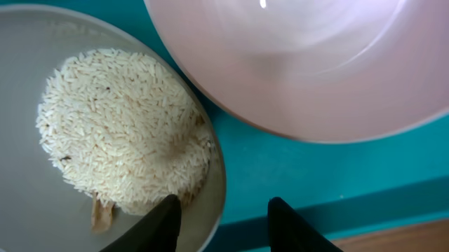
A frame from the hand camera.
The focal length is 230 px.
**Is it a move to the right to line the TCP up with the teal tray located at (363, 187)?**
Yes.

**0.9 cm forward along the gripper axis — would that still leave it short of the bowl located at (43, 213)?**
Yes.

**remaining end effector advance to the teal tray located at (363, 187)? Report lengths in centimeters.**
Around 4.2 cm to go.

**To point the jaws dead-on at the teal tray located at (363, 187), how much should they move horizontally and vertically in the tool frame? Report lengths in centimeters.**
You'd move 8.9 cm right and 2.6 cm down.

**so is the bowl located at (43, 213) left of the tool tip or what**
Yes.

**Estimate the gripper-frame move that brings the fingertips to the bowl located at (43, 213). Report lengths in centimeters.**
Move the gripper 10.0 cm left, 2.6 cm down and 2.0 cm forward.

